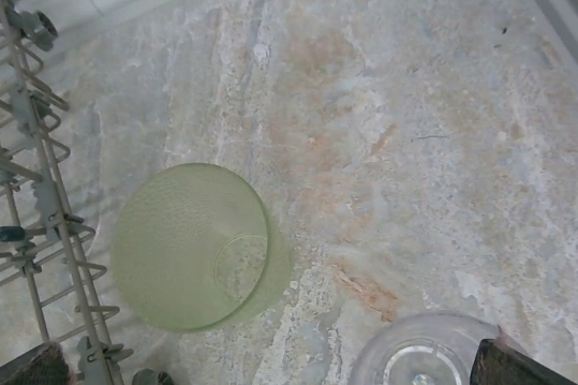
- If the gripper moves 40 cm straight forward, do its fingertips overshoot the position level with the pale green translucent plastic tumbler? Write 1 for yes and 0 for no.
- 1
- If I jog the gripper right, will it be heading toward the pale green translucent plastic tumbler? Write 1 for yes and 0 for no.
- 0
